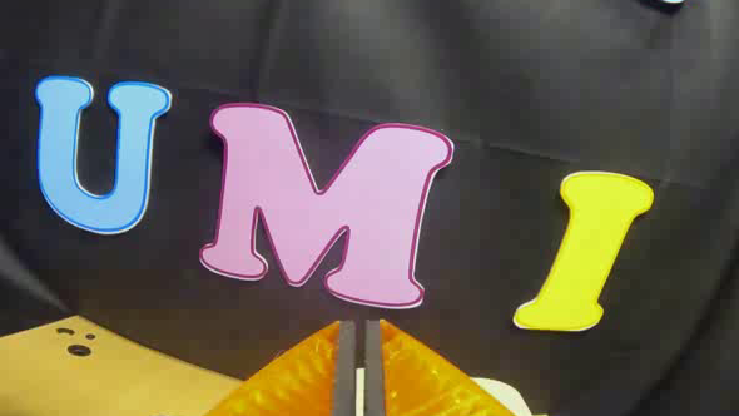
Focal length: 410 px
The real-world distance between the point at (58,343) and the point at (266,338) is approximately 0.500 metres.
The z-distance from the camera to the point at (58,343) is 0.627 metres.
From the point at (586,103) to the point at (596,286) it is 0.308 metres.
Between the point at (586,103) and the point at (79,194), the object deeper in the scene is the point at (79,194).
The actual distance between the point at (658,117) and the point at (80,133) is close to 0.921 metres.
